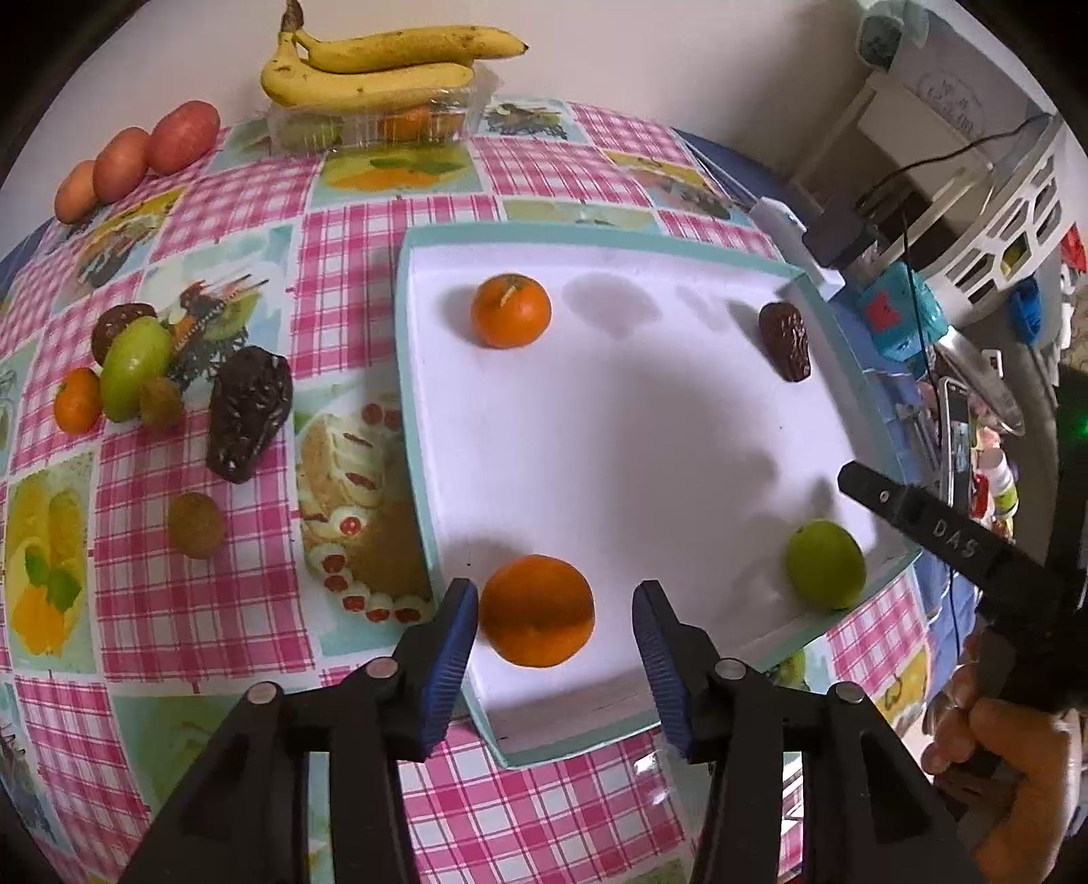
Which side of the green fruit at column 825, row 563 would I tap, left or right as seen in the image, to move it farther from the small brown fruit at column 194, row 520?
left

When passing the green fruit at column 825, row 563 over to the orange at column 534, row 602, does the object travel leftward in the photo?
yes

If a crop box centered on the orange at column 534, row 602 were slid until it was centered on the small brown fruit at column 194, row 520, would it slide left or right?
left

